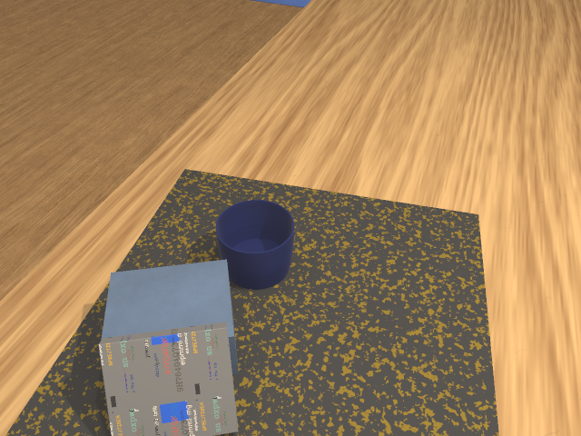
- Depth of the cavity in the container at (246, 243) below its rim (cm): 4
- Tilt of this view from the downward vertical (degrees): 48
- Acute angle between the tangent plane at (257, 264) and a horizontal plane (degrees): 89
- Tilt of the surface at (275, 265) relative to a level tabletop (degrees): 88
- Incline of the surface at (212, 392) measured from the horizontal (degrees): 54
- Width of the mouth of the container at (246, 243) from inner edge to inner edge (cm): 6
